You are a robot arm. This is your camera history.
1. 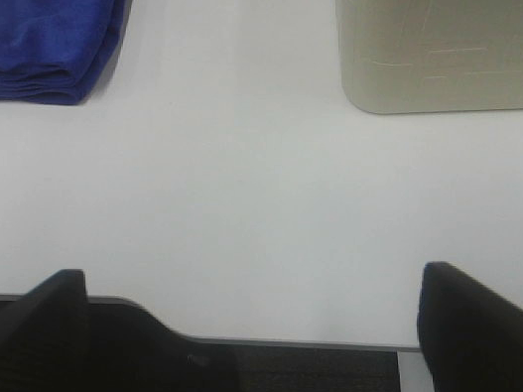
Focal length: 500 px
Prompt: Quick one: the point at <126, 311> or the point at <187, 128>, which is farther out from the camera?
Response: the point at <187, 128>

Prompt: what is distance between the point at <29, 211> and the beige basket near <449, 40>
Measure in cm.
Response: about 31.0 centimeters

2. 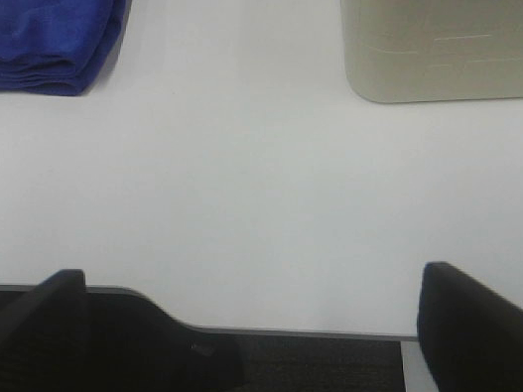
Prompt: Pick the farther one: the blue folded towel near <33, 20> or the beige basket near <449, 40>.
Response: the blue folded towel

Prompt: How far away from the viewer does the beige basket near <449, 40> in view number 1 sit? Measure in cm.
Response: about 30.0 centimeters

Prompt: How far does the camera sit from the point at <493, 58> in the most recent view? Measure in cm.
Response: about 32.1 centimeters

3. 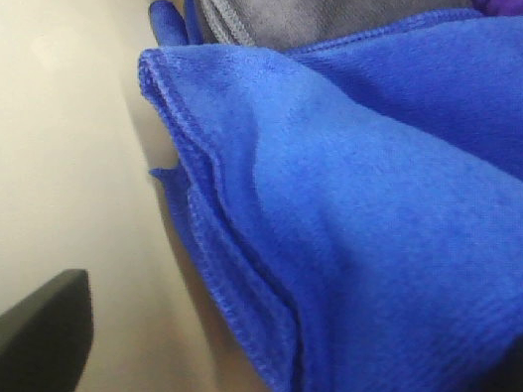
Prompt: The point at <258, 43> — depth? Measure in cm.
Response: about 18.0 centimeters

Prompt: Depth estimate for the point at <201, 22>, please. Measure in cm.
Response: about 22.1 centimeters

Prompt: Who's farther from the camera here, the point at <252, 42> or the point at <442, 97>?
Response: the point at <252, 42>

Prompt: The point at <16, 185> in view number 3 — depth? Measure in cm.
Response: about 14.9 centimeters

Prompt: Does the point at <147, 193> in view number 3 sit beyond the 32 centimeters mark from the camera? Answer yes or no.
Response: no

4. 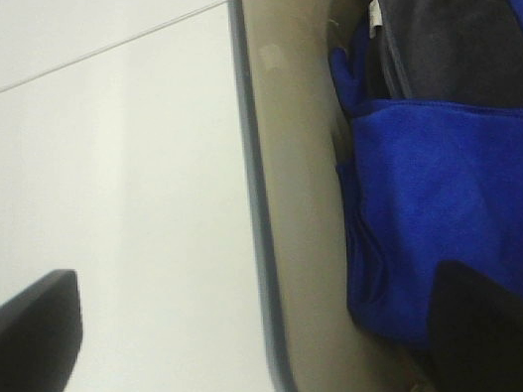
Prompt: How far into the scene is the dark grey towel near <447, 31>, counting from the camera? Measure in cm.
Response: about 33.2 centimeters

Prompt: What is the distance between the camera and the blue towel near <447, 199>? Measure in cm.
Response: about 29.2 centimeters

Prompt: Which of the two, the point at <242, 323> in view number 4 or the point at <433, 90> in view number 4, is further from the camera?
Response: the point at <242, 323> in view number 4

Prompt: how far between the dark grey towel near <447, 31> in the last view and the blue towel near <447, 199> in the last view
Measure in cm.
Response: about 12.1 centimeters

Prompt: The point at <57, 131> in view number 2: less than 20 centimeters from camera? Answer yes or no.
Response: no

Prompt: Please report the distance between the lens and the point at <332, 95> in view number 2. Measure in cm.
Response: about 38.7 centimeters

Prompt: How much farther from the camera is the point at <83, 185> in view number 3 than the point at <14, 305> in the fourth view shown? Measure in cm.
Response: 7.2 centimeters

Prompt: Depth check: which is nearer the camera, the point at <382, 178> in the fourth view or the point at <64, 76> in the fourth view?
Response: the point at <382, 178> in the fourth view

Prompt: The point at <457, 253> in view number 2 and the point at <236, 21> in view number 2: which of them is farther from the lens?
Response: the point at <236, 21> in view number 2

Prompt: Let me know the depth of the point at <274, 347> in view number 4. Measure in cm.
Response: about 18.9 centimeters

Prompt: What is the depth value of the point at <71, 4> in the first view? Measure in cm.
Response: about 43.4 centimeters

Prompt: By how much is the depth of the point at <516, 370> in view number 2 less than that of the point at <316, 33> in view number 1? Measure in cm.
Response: 34.0 centimeters

